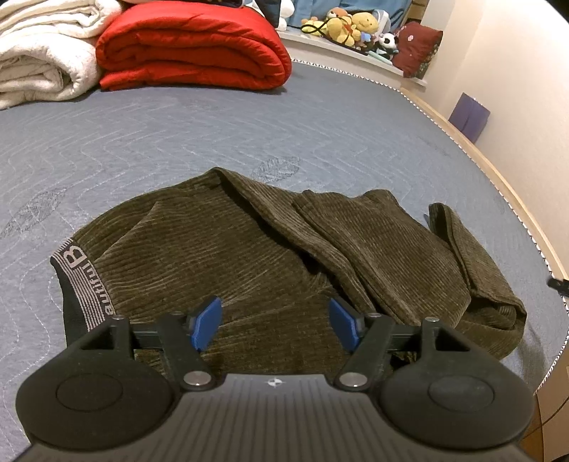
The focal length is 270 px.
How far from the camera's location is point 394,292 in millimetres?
282

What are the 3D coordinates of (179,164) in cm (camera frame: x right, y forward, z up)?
(-16.9, 41.6, 12.7)

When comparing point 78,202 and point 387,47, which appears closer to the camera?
point 78,202

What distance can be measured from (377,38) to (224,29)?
3.885 feet

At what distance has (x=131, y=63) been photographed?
0.537 meters

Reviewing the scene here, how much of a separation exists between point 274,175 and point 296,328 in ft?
0.917

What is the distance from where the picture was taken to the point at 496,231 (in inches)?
21.77

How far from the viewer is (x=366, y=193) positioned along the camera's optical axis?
1.503 feet

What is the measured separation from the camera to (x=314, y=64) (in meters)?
1.130

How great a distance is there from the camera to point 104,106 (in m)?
0.504

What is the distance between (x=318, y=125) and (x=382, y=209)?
344 mm

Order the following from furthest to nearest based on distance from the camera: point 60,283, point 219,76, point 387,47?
point 387,47
point 219,76
point 60,283

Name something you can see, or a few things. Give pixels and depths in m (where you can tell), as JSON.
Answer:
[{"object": "purple box", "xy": [469, 115], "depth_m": 1.018}, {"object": "grey bed cover", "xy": [178, 135], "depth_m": 0.473}, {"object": "folded red duvet", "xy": [191, 46], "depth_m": 0.531}, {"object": "white blanket", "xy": [39, 60]}, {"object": "lettered waistband", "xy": [84, 284], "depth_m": 0.221}]

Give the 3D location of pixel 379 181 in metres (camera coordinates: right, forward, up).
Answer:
(0.215, 0.526, 0.121)

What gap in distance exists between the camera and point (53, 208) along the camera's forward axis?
29.1 centimetres

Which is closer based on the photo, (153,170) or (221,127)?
(153,170)

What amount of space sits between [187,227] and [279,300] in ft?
0.466

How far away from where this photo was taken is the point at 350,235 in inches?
13.85
